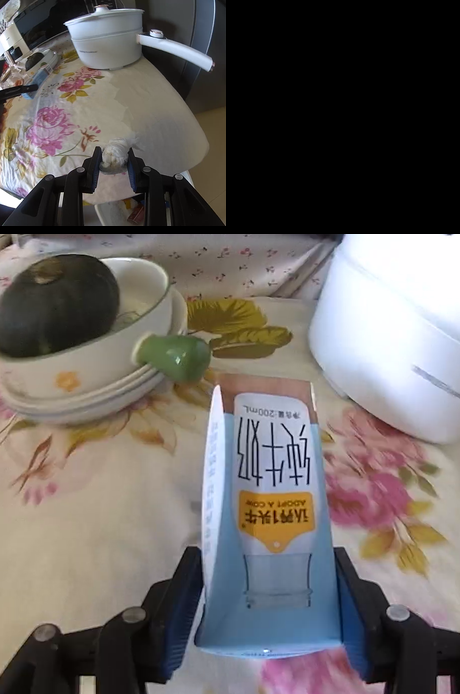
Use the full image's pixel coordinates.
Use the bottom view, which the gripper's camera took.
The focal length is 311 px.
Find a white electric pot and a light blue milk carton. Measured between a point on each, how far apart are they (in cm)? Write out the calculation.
White electric pot: pixel (419, 343), depth ≈ 18.8 cm
Light blue milk carton: pixel (268, 523), depth ≈ 10.3 cm
Difference across the image ≈ 15.8 cm
Depth difference = 18.8 − 10.3 = 8.5 cm
Straight-line distance = √(difference across the image² + depth difference²) = √(15.8² + 8.5²) = 17.9 cm
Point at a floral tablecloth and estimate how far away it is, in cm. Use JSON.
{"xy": [76, 544], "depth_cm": 15.5}
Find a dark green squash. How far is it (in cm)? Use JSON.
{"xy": [55, 304], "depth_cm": 13.6}
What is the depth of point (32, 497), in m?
0.159
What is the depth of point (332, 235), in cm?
31.4
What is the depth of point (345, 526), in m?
0.201
